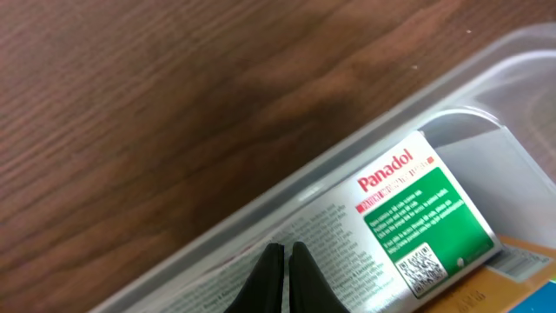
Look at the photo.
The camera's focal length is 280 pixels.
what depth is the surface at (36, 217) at It's roughly 16.3 centimetres from the lens.
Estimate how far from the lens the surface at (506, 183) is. 15.0 centimetres, roughly.
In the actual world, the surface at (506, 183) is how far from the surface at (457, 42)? approx 8.4 centimetres
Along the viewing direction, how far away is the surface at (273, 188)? The depth is 15.7 centimetres.
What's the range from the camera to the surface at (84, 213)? About 16.1 centimetres from the camera.
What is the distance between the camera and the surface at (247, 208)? The depth is 15.6 centimetres.
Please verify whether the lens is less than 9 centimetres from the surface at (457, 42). no
